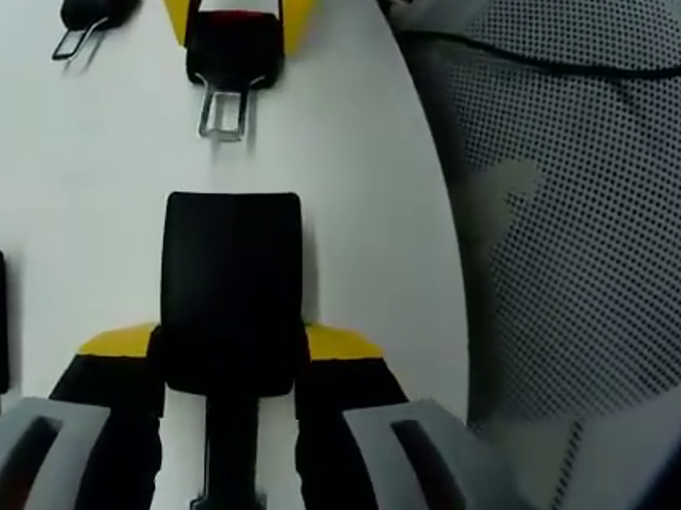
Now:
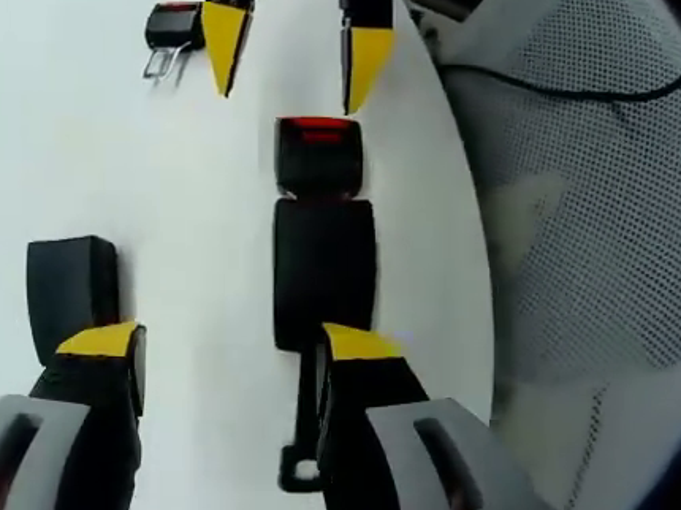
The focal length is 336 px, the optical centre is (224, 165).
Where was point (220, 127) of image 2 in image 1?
[128, 107]
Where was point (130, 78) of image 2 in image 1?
[44, 61]
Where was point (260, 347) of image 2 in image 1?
hidden
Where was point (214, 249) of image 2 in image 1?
[108, 252]
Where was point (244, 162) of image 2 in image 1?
[150, 146]
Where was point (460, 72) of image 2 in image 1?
[423, 41]
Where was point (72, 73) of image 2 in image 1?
out of view
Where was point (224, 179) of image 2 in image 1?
[124, 167]
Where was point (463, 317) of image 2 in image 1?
[434, 339]
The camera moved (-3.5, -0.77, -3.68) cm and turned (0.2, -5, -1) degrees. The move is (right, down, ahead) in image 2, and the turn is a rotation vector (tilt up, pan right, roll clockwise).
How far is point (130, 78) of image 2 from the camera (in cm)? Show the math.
Same point in image 1: (44, 61)
Lens distortion: too large to triangulate
Depth ≈ 25.8 cm
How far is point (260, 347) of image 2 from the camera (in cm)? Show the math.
Same point in image 1: hidden, so can't triangulate
Depth ≈ 15.2 cm
